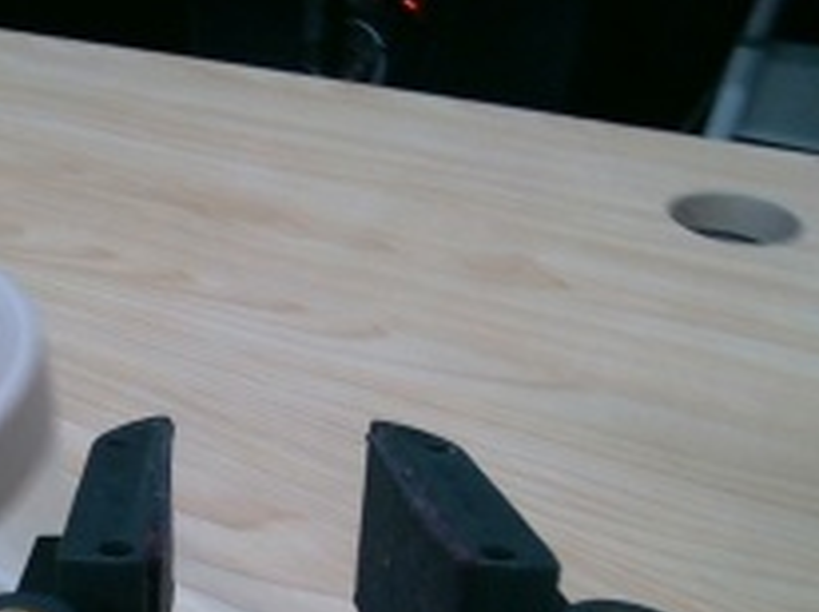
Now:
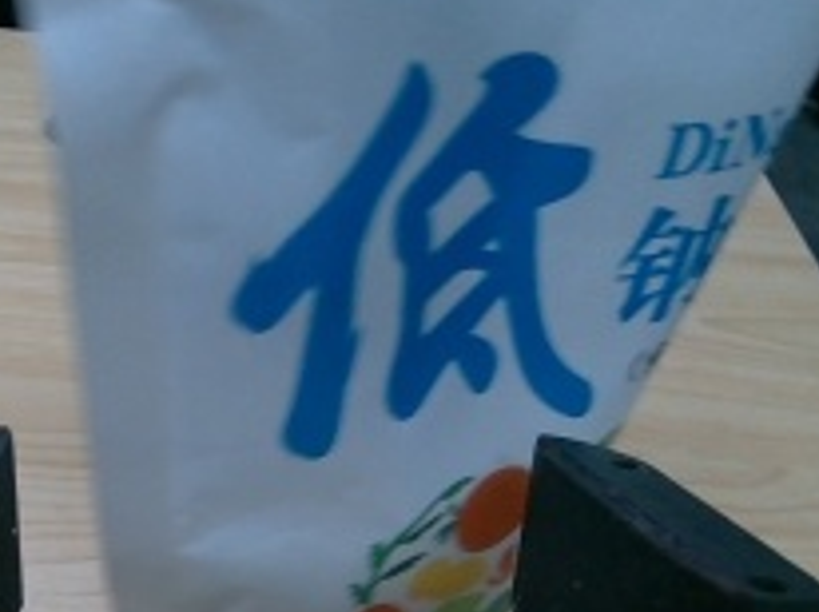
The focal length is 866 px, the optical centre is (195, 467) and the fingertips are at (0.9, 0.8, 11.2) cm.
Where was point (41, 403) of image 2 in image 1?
[711, 439]
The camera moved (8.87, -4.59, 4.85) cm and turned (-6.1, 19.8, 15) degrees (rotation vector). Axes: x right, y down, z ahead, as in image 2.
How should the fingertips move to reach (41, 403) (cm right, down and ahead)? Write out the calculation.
Match in image 1: (711, 439)
Lens distortion: small
Corrected for the turn = (711, 439) rotated by (6.1, -19.8, -15) degrees = (338, 273)
Disparity in x = 338 − 41 = 297 px
Pixels from centre = 338 − 195 = 143 px
Depth = (focal length × move right − pixels from centre × move ahead) ÷ disparity = (866 × 8.87 − 143 × 4.85) ÷ 297 = (7681.42 − 693.55) ÷ 297 = 6987.87 ÷ 297 = 23.5 cm
Right of the camera = (x − centre x) × depth ÷ focal length = (41 − 195) × 23.5 ÷ 866 = -4.2 cm
Down from the camera = (y − centre y) × depth ÷ focal length = (403 − 467) × 23.5 ÷ 866 = -1.7 cm
Offset = (right, down, depth) − fingertips = (-4.2, -1.7, 23.5) − (0.9, 0.8, 11.2) = (-5.1, -2.5, 12.3) cm
Between the fingers? no
